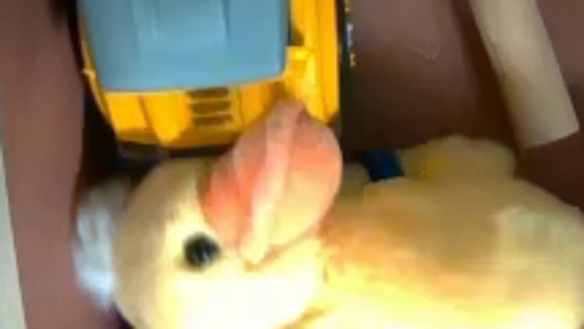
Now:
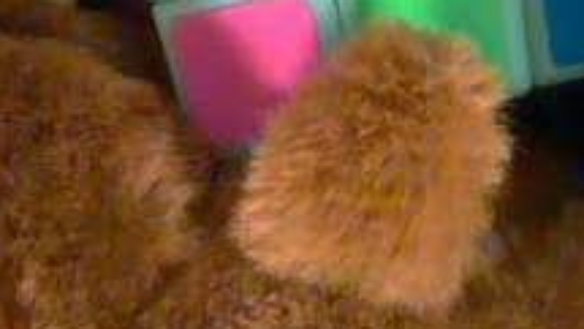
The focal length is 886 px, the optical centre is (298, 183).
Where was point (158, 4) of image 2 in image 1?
out of view
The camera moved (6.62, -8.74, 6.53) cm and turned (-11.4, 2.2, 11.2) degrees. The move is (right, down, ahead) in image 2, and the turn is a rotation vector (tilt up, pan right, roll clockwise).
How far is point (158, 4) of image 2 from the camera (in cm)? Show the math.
Same point in image 1: out of view, so can't triangulate
Depth by eye ≈ 9.0 cm
